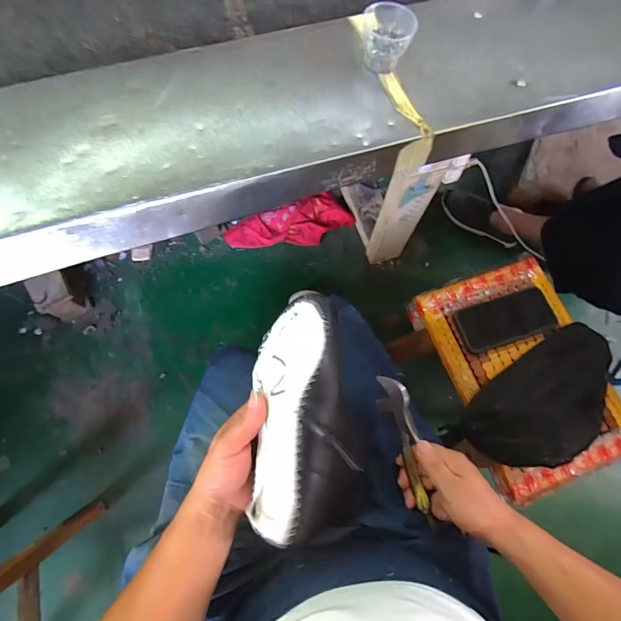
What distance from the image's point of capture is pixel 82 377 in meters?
1.041

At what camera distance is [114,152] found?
41.9 centimetres

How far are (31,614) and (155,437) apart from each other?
0.401 meters

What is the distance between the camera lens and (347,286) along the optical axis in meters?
1.146

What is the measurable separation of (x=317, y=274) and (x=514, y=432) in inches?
29.23

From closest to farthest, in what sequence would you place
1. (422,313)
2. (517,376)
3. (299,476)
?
(299,476) → (517,376) → (422,313)

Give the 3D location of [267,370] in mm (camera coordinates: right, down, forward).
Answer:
(-43, 61, 355)

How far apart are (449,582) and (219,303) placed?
0.920 meters

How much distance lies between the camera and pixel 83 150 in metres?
0.418

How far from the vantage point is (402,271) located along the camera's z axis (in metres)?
1.160

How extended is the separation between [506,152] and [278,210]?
0.881 metres

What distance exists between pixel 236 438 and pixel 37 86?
1.631 feet

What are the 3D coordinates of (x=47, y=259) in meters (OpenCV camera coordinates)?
(-0.302, -0.059, 0.403)

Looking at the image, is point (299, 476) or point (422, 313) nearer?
point (299, 476)

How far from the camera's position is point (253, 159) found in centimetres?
41.9

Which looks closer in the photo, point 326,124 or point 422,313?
point 326,124

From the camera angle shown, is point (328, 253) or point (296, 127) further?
point (328, 253)

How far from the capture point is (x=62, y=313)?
3.312 ft

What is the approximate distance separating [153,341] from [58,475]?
0.417 meters

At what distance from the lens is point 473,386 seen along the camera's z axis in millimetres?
576

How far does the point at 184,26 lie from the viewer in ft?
1.747

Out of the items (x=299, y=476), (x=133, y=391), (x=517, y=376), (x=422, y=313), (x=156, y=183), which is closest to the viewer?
(x=299, y=476)

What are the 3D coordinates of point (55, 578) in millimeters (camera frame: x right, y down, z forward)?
(-593, 625, 817)
